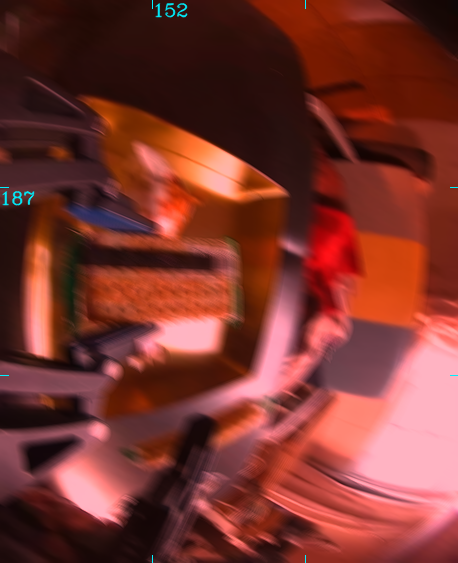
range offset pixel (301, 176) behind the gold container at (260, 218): 11.2cm
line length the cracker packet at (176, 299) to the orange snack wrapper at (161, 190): 8.7cm
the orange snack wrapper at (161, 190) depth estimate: 14.9cm
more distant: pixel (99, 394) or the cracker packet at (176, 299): the cracker packet at (176, 299)
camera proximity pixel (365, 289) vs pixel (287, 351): pixel (287, 351)
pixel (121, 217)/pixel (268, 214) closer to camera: pixel (121, 217)
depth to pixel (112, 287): 9.4cm
